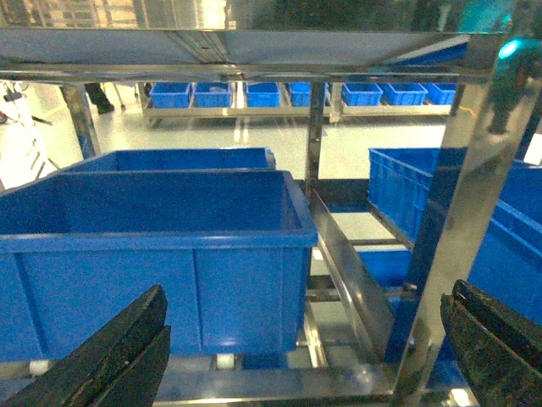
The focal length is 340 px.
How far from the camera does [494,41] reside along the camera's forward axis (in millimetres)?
215

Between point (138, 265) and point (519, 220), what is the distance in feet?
1.450

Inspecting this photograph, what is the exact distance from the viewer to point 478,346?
0.288 ft

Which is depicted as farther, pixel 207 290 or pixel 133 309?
pixel 207 290

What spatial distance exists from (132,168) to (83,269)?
0.681 metres

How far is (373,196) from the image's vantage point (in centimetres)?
102.1

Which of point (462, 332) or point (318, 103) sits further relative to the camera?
point (318, 103)

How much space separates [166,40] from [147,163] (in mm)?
753

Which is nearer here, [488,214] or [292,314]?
[488,214]

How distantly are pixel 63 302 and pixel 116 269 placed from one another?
0.085 meters

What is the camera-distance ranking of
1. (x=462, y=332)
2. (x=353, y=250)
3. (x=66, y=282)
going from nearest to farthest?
(x=462, y=332) < (x=66, y=282) < (x=353, y=250)

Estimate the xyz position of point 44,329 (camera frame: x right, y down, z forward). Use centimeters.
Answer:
(-28.2, 14.1, 41.2)

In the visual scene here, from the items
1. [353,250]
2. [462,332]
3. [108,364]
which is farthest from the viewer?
[353,250]

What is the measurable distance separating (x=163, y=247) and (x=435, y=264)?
25.8 centimetres

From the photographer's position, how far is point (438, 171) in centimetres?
28.0

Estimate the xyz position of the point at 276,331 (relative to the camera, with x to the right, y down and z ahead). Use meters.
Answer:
(-0.002, 0.146, 0.418)

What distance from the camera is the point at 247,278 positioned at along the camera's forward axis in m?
0.388

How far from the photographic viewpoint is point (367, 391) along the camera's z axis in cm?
39.4

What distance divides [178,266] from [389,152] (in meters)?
0.851

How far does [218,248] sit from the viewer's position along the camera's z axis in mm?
351

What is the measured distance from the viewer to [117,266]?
0.379 metres

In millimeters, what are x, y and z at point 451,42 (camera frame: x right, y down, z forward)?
(129, -126, 253)

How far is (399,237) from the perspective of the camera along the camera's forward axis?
2.767 ft
